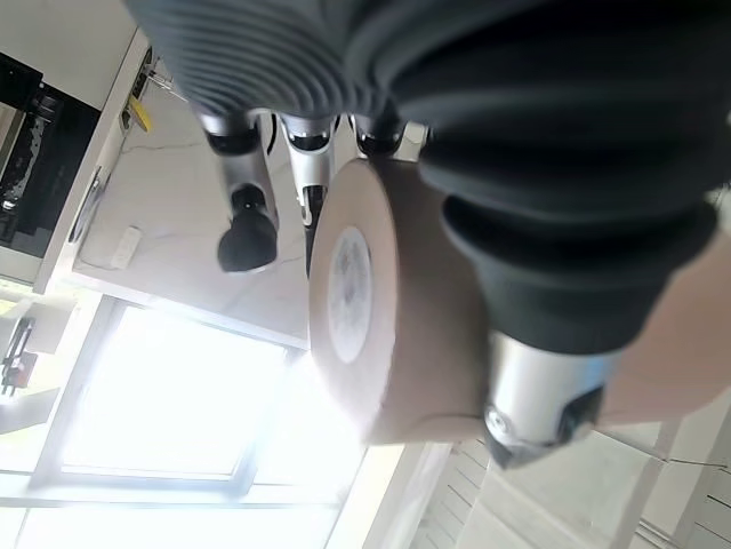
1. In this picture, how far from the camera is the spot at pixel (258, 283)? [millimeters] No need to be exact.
1509
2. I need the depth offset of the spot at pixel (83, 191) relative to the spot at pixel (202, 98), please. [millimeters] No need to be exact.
1017
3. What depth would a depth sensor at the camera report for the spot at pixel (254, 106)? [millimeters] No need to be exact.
88
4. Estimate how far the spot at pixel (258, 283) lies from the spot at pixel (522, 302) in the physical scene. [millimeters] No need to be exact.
1538
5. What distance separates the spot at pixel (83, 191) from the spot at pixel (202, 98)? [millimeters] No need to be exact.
1364
